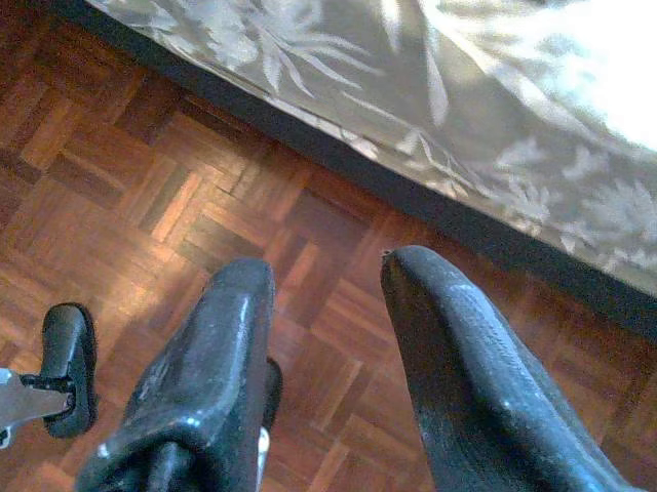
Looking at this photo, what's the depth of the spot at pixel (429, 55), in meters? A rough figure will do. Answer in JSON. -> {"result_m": 0.32}
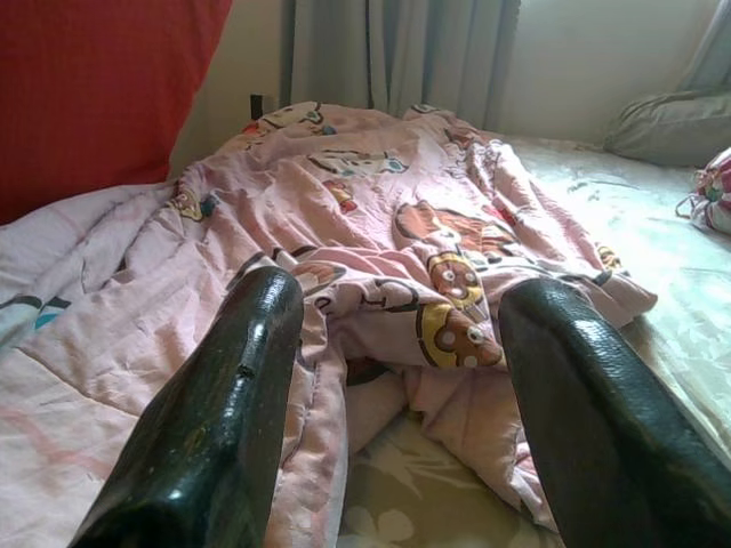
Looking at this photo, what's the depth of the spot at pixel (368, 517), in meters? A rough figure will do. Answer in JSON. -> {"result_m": 0.31}
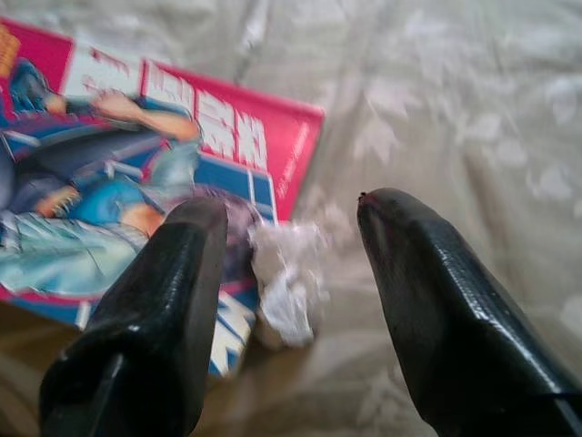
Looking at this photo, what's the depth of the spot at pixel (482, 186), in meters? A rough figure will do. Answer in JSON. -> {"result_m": 0.21}
